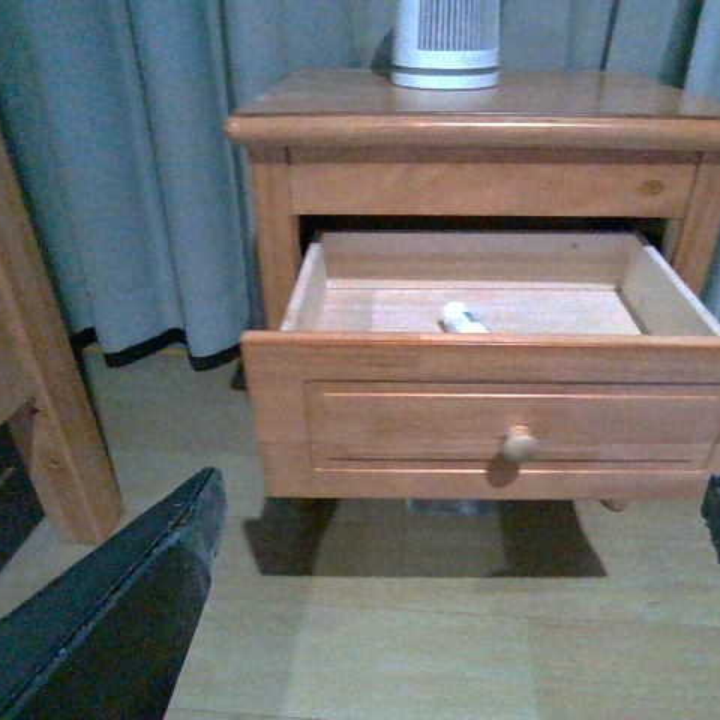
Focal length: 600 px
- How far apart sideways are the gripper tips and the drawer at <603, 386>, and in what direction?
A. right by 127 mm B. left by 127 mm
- A
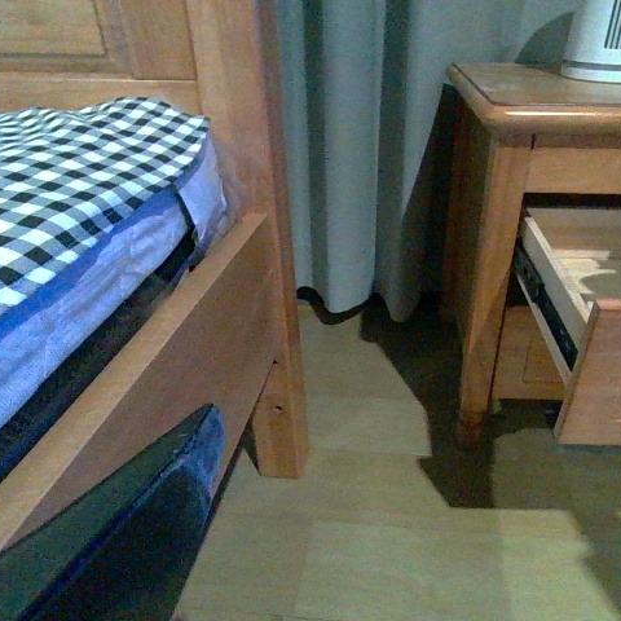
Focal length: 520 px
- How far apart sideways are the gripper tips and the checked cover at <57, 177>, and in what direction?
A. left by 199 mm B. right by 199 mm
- A
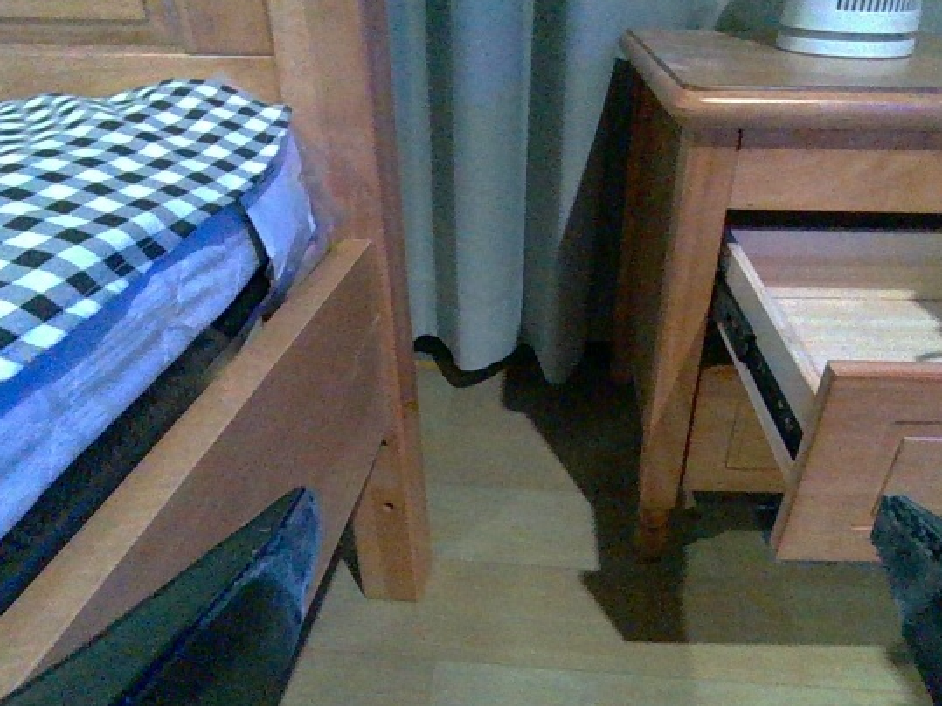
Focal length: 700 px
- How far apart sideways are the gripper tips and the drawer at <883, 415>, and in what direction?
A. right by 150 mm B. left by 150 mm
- A
